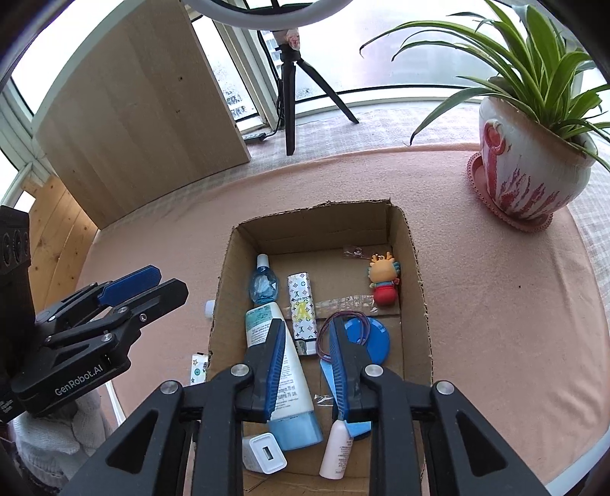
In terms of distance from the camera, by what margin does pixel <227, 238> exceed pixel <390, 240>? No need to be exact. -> Seen from the camera, pixel <227, 238> lies further off than pixel <390, 240> by about 8 centimeters.
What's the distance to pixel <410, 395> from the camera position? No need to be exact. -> Relative to the camera, pixel <410, 395> sits at a depth of 7 centimeters.
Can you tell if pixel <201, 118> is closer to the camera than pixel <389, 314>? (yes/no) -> no
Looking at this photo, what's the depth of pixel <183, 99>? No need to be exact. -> Measured from the camera, pixel <183, 99> is 29 centimeters away.
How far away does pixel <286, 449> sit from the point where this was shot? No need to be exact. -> The range from the camera to pixel <286, 449> is 15 centimeters.
